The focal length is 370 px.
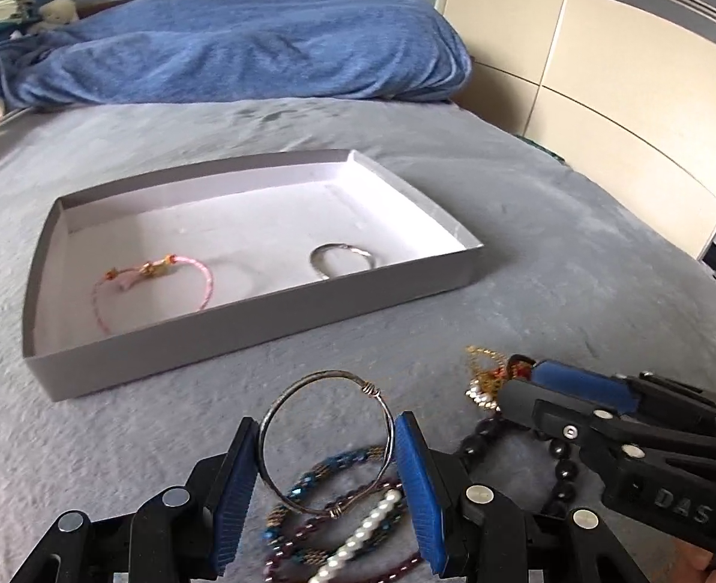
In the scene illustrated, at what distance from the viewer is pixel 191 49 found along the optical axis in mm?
697

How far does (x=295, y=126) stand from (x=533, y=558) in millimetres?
599

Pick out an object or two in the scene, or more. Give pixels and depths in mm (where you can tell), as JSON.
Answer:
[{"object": "silver ring bangle", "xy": [341, 259]}, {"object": "grey bedspread", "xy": [569, 274], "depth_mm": 339}, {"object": "blue blanket", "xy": [257, 58], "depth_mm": 765}, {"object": "silver wire bangle", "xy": [323, 449]}, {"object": "pink cord bracelet", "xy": [149, 289]}, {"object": "shallow grey tray", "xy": [263, 329], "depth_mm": 189}]

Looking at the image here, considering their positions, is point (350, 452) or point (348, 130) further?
point (348, 130)

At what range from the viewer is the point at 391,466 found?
0.503 ft

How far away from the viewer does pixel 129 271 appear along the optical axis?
0.221 meters

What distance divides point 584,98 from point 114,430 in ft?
5.234

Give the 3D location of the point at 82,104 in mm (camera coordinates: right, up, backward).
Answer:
(-642, 480, -624)

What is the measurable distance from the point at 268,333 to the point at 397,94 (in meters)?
0.936

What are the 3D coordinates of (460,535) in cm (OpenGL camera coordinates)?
(2.3, -5.2, -6.5)

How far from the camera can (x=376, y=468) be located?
154mm

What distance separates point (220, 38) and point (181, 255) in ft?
2.627

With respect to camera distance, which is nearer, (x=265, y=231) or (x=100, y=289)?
(x=100, y=289)

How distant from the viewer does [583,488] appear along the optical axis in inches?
6.15

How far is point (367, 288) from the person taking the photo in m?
0.213

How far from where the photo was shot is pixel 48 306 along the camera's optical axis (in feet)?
0.542

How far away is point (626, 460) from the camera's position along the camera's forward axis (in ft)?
0.253
